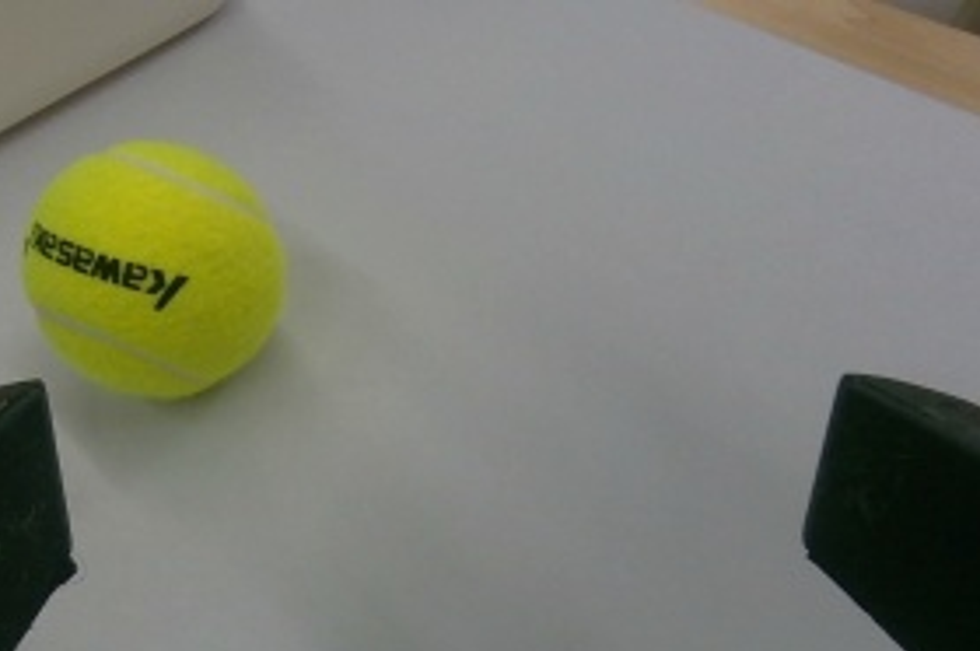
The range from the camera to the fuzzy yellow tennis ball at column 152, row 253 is 17 centimetres.
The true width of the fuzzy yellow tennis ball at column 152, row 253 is 6 centimetres.
